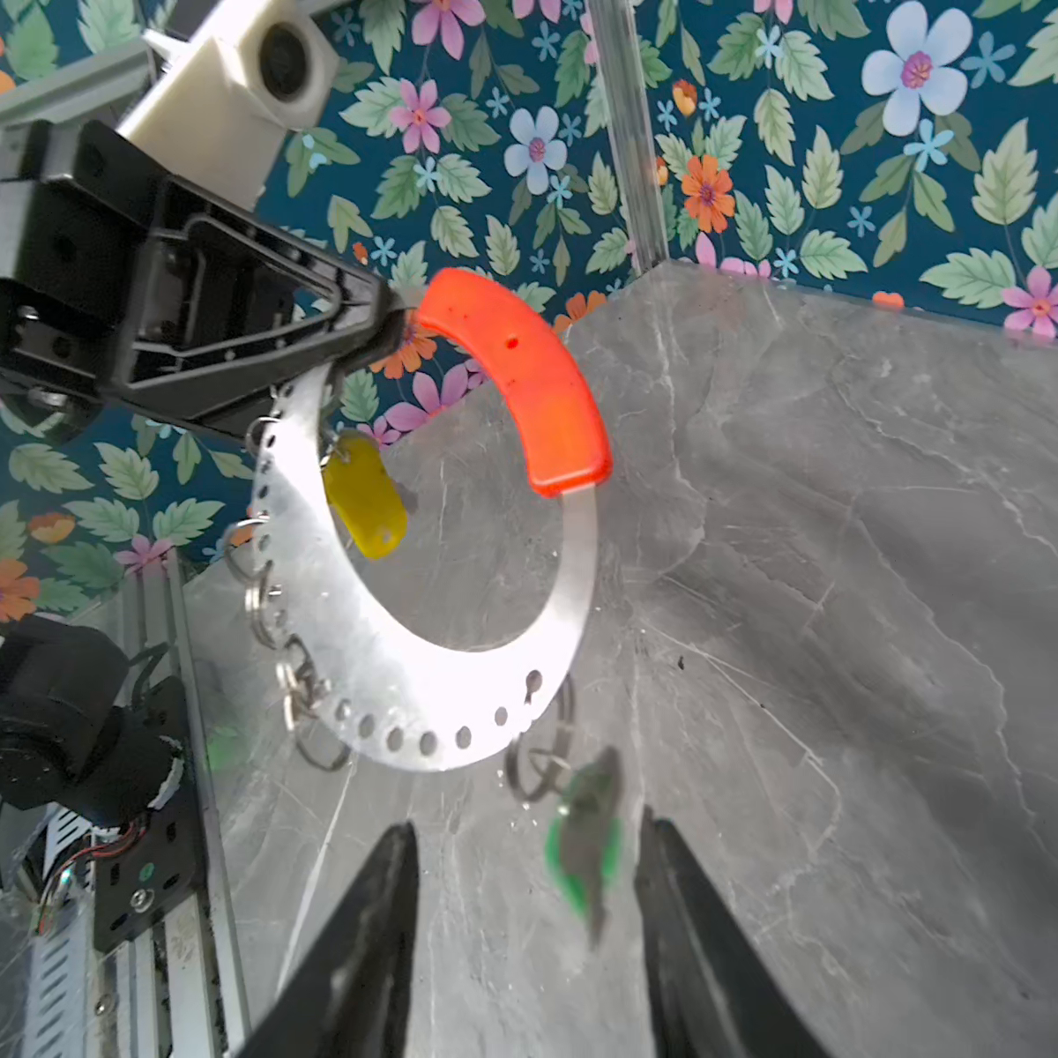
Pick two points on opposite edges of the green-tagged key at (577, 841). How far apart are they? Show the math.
Actual size ≈ 4.1 cm
Endpoints: (547, 837), (620, 848)
Size in pixels = √((620 − 547)² + (848 − 837)²) = 74 px
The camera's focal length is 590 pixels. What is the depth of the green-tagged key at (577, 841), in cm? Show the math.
Depth = focal length × actual size ÷ size in pixels = 590 × 4.1 ÷ 74 = 32.7 cm
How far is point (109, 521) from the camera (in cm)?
65.4
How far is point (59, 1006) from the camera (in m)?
0.354
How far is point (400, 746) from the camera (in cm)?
11.6
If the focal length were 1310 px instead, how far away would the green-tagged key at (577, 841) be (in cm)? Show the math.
Depth = focal length × actual size ÷ size in pixels = 1310 × 4.1 ÷ 74 = 72.6 cm
